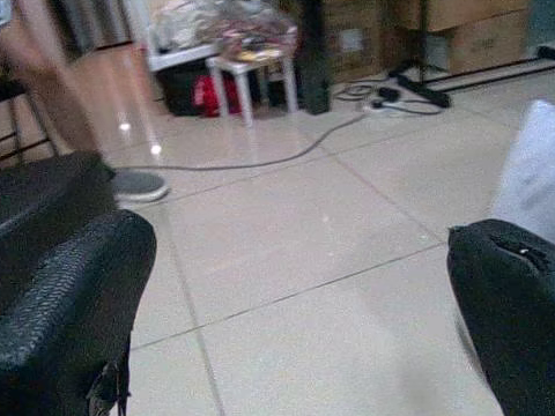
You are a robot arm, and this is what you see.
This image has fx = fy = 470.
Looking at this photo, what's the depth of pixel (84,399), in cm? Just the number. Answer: 6.8
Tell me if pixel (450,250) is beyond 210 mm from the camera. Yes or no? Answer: No
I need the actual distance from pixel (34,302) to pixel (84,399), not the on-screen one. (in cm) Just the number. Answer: 1.7
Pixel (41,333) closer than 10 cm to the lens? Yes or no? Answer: Yes
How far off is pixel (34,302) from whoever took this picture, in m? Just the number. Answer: 0.063
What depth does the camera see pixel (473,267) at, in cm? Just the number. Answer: 9.0
